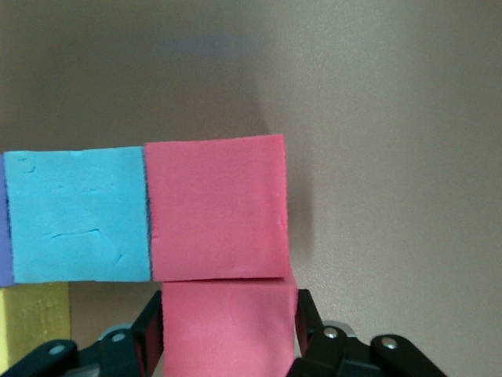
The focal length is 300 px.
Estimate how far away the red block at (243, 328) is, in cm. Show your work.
True span ≈ 5.8 cm
Opposite edges: (164, 328), (294, 328)
Span in the image = 294 - 164 = 130 px
Distance = focal length × true span / span in the image = 300 × 5.8 / 130 = 13.4 cm
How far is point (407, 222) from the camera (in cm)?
18.6
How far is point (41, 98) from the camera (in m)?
0.189
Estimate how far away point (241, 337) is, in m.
0.133
